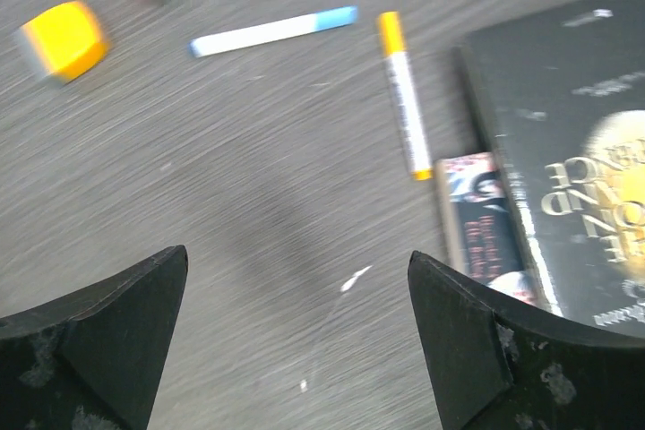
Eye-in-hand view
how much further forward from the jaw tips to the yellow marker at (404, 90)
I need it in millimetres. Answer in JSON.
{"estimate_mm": 165}
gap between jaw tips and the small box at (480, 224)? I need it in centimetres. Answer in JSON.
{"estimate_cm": 16.5}
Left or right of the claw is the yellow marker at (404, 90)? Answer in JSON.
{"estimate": "right"}
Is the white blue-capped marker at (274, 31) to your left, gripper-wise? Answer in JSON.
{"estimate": true}
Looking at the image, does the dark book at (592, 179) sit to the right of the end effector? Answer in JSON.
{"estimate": true}
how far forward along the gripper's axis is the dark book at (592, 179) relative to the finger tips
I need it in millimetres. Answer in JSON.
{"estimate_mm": 88}
